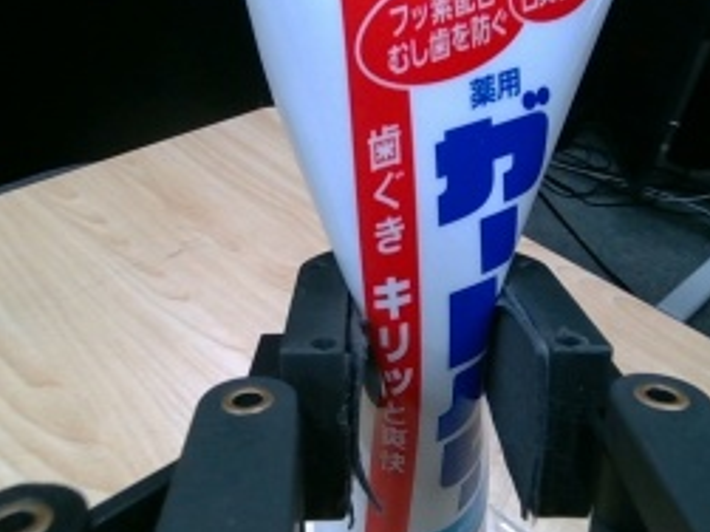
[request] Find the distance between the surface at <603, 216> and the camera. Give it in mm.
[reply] 1726
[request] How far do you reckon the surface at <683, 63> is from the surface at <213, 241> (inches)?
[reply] 61.2
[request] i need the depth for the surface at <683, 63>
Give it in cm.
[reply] 157.6
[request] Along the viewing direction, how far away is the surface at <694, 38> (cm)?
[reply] 152.4
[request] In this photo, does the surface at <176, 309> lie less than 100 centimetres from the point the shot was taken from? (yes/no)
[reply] Yes.
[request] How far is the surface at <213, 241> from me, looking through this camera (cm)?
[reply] 47.7
